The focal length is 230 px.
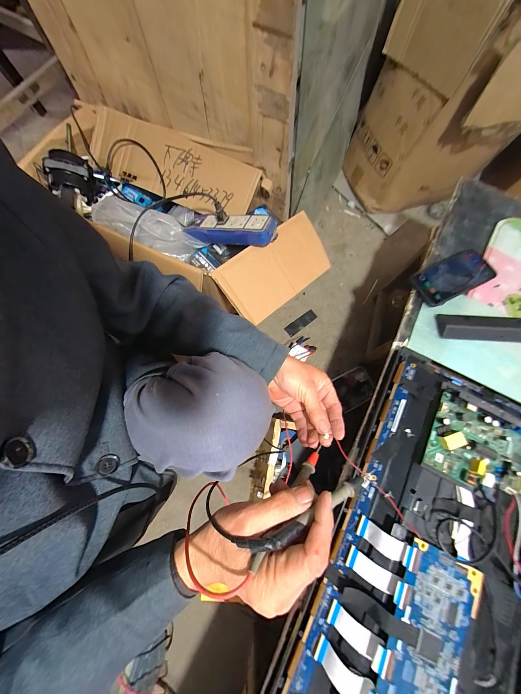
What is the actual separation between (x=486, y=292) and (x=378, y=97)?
70.3 centimetres

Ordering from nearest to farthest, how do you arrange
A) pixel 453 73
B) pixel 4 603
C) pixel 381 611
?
1. pixel 4 603
2. pixel 381 611
3. pixel 453 73

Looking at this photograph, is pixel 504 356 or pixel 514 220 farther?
pixel 514 220

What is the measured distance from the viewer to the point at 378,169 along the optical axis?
29.56 inches

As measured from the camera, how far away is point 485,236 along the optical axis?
1.640 feet

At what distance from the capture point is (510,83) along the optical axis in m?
0.436

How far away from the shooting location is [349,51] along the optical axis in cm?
51.6

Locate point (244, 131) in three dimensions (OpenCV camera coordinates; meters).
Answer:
(-0.030, -0.405, 0.431)

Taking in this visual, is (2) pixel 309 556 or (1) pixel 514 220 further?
(1) pixel 514 220

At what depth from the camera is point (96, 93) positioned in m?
0.483

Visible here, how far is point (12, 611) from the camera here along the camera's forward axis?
0.698ft

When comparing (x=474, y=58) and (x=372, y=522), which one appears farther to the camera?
(x=474, y=58)

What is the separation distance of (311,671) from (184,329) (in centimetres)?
46.4

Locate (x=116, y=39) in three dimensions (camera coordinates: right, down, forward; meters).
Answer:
(-0.240, -0.515, 0.383)

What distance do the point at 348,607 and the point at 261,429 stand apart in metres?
0.297

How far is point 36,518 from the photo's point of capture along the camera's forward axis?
169 millimetres

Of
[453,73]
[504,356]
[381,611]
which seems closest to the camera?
[381,611]

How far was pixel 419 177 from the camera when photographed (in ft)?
2.321

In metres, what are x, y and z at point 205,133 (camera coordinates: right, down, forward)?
(-0.111, -0.434, 0.465)

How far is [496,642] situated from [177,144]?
3.095ft

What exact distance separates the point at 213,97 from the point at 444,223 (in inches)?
20.78

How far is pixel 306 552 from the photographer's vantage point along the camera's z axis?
17.9cm

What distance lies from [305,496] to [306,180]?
0.705 meters
